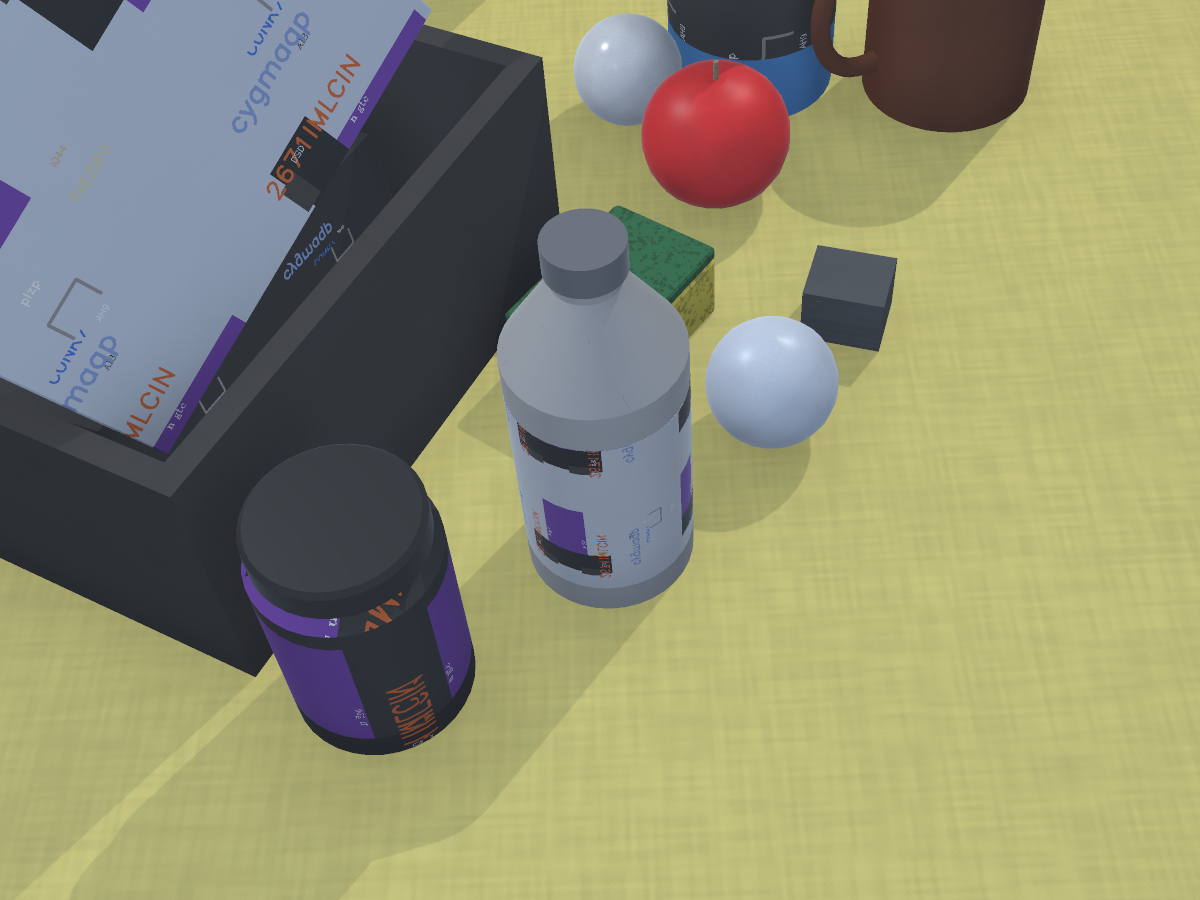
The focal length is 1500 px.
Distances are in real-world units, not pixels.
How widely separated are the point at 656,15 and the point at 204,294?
412 mm

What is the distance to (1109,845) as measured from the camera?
53.3cm

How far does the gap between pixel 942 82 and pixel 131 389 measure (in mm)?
438

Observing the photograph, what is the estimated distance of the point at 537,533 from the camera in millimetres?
590

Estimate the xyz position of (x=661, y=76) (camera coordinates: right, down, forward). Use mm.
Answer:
(31, -189, 759)

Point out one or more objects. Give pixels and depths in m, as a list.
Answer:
- bottle (599, 418): 0.515 m
- ball (772, 382): 0.613 m

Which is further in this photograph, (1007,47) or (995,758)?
(1007,47)

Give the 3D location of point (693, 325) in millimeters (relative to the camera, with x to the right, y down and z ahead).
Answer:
(43, -58, 694)

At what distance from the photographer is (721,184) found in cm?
71.4

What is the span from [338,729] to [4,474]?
0.159m

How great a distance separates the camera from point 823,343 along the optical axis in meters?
0.630

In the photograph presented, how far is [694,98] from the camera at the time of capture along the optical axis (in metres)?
0.705

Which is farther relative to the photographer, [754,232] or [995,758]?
[754,232]

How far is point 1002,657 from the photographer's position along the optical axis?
583 millimetres

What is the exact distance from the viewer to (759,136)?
2.316ft

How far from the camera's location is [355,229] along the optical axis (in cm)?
68.6

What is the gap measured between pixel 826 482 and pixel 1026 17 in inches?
10.58
